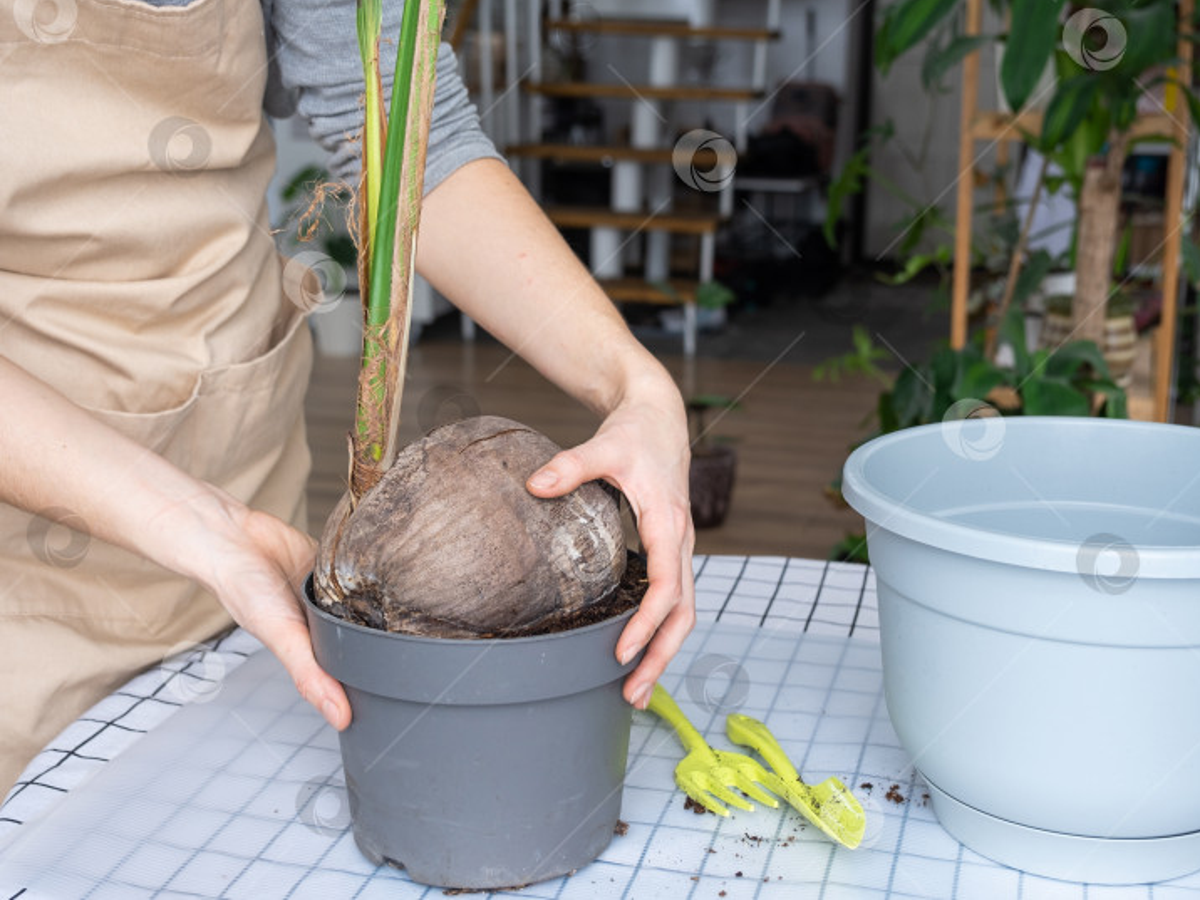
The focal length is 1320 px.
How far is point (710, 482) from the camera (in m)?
2.99
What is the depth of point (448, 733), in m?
0.61
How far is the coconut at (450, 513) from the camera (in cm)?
60.7
